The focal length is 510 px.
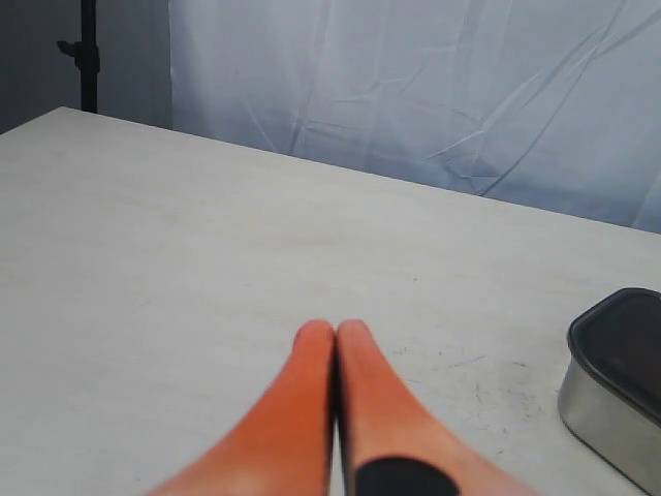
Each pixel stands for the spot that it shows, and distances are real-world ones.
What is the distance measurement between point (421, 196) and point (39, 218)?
43.8 centimetres

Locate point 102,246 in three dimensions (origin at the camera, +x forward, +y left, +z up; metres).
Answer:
(0.457, 0.202, -0.019)

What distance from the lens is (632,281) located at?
573mm

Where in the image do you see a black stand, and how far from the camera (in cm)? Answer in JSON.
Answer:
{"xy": [86, 52], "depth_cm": 72.7}

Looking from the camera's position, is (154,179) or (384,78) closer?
(154,179)

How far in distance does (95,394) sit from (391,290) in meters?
0.26

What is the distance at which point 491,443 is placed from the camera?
0.35 metres

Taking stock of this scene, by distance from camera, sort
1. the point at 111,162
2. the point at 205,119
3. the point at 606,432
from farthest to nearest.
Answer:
the point at 205,119 > the point at 111,162 > the point at 606,432

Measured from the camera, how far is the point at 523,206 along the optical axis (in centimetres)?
77.0

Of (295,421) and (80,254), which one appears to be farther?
(80,254)

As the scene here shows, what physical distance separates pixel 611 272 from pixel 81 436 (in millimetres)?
550

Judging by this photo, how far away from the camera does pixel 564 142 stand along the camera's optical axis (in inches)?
28.13

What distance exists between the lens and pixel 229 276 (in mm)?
453

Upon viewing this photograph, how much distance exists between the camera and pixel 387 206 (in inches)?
24.81

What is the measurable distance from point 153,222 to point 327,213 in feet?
0.62

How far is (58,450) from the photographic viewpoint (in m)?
0.29

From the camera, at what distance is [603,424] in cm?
33.8

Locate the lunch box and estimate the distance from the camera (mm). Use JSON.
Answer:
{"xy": [604, 419], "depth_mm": 337}

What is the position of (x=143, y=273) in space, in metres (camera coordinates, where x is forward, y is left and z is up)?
(0.436, 0.159, -0.041)
